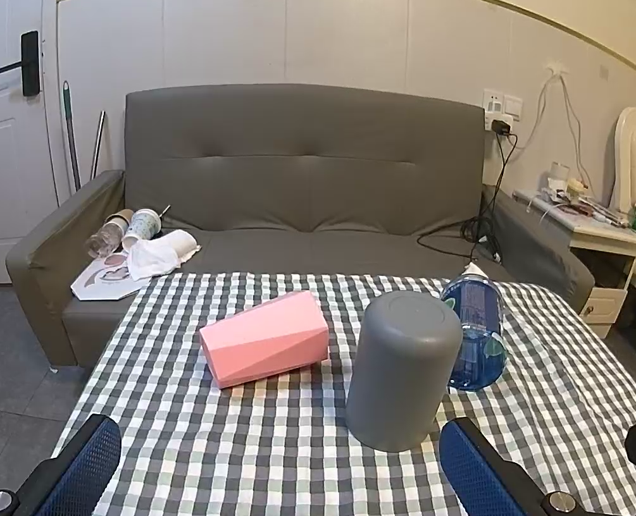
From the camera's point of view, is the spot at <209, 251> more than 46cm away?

yes

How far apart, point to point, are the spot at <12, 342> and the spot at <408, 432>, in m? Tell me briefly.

The distance separating the spot at <12, 342> and the spot at <408, 432> is roughly 1.392m.

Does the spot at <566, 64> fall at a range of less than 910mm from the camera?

no

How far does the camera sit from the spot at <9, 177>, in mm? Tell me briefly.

Seen from the camera, the spot at <9, 177> lies at a depth of 1163mm.

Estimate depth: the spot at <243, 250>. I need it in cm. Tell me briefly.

From the viewpoint of this photo, the spot at <243, 250> is 103.6cm away.

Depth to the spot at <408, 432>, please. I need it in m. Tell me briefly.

The distance from the camera to the spot at <408, 432> is 0.248m.

